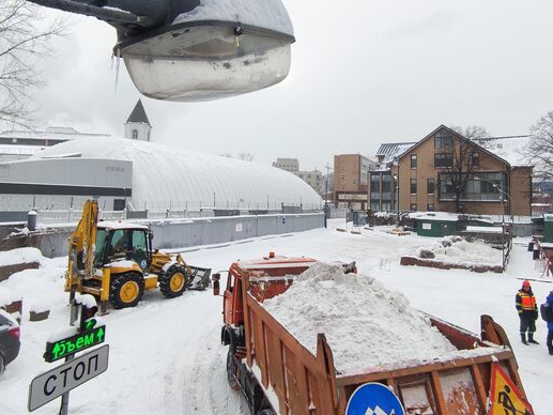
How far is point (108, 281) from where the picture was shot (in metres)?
11.0

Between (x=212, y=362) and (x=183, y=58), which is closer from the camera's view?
(x=183, y=58)

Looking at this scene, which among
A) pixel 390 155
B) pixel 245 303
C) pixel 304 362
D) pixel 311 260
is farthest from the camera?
pixel 390 155

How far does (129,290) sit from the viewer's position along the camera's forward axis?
11.4 meters

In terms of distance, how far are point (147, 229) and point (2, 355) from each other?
568 centimetres

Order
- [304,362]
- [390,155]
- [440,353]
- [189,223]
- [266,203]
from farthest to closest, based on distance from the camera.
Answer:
[390,155]
[266,203]
[189,223]
[440,353]
[304,362]

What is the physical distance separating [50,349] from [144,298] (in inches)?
383

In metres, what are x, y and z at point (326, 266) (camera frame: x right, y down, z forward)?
(0.78, 0.92, 5.74)

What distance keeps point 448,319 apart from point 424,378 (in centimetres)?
821

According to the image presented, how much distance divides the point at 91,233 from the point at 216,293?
469 centimetres

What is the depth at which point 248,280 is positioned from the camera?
6247 millimetres

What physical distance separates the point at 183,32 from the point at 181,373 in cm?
729

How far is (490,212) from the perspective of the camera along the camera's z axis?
46.9 m

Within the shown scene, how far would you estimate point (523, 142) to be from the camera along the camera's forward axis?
1981 inches

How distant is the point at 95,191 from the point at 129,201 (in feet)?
9.09

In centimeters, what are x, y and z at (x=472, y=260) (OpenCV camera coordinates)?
(1032, 280, 1928)

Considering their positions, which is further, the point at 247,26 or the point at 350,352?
the point at 350,352

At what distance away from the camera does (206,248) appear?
2437cm

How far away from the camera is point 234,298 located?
22.2 feet

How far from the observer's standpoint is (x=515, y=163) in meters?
46.9

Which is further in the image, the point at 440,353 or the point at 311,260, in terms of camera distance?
the point at 311,260

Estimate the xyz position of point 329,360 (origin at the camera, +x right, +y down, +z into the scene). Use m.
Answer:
(0.45, 1.29, 3.12)

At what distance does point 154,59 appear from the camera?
1762 mm
